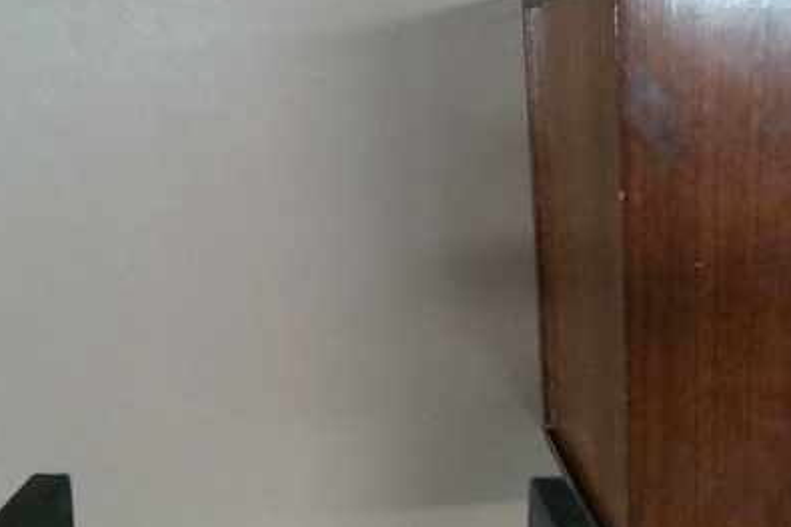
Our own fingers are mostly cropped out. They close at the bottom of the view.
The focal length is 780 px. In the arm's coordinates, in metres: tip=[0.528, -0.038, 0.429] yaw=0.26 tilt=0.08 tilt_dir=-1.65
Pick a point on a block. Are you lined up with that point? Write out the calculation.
Block: pixel (757, 107)
Going straight down, the gripper lands at: (351, 210)
Gap right in the picture ≈ 0.200 m
Gap up in the picture ≈ 0.079 m
Picture right, in the arm's axes = (cos(yaw), sin(yaw)) = (cos(0.26), sin(0.26)) = (0.966, 0.257)
Picture up, in the arm's axes = (-sin(yaw), cos(yaw)) = (-0.257, 0.966)
Move = gap right × picture right + gap up × picture up = 0.200 × (0.966, 0.257) + 0.079 × (-0.257, 0.966) = (0.173, 0.128) m
Goal = tip + move = (0.528, -0.038) + (0.173, 0.128) = (0.701, 0.090) m
Length of the move = √(0.173² + 0.128²) = 0.215 m
Lined up (within 0.02 m)? 0.215 ≥ 0.02, so no
